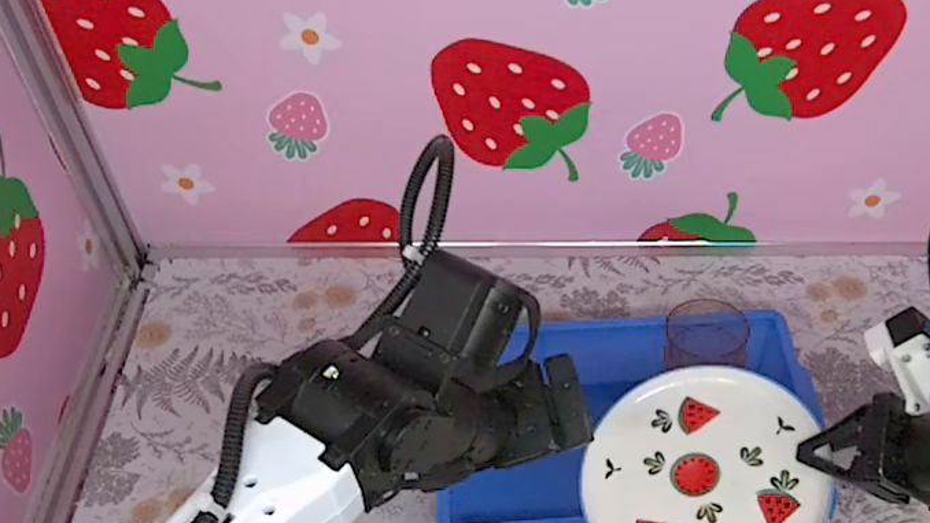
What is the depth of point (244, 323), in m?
1.17
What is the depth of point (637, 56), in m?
1.08
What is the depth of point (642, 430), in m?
0.86
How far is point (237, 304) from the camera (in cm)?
119.6
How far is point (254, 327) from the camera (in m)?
1.16
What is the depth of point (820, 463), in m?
0.79
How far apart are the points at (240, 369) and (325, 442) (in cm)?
67.2
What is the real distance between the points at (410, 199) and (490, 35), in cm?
45.0
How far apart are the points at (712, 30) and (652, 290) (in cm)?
30.9
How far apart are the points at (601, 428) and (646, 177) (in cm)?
44.5
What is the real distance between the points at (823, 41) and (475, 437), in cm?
67.2
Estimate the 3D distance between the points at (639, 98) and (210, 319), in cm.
56.2
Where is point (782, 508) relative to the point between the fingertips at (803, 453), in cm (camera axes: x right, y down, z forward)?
-2.2, 4.2, -2.1
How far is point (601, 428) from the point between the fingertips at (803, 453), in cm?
16.9
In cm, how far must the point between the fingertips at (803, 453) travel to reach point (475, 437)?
31.7
